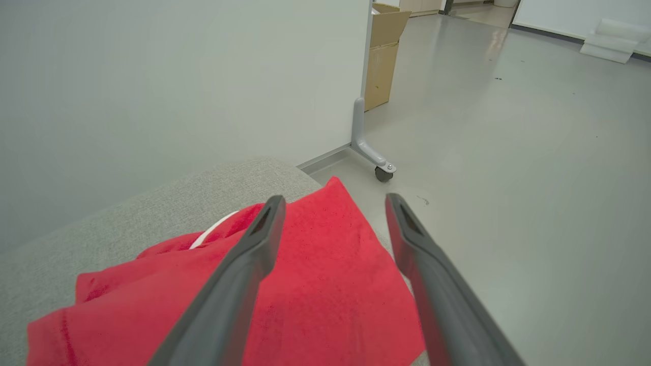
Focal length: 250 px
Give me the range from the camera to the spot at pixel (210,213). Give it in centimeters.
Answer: It's 28.3 centimeters away.
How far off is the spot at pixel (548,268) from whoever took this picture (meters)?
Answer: Depth: 0.607 meters.
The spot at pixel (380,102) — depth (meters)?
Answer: Looks like 1.315 meters.
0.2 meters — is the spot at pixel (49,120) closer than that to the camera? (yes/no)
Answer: no
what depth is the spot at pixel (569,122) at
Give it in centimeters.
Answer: Maybe 111.7 centimeters.
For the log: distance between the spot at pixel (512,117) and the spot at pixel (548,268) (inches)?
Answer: They're about 33.8 inches apart.
